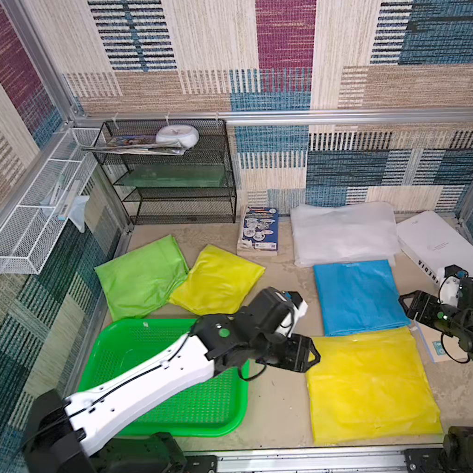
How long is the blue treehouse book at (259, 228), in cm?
17.8
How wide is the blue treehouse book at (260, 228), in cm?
12.3
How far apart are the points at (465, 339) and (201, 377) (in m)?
0.459
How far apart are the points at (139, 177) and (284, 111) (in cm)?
44.3
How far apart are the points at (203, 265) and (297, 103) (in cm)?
53.5
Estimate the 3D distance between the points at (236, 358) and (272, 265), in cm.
59.4
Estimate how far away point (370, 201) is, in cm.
122.3
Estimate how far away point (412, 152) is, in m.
1.090
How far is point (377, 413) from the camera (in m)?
0.819
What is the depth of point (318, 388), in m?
0.845
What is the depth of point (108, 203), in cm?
115.8
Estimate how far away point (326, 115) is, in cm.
96.8
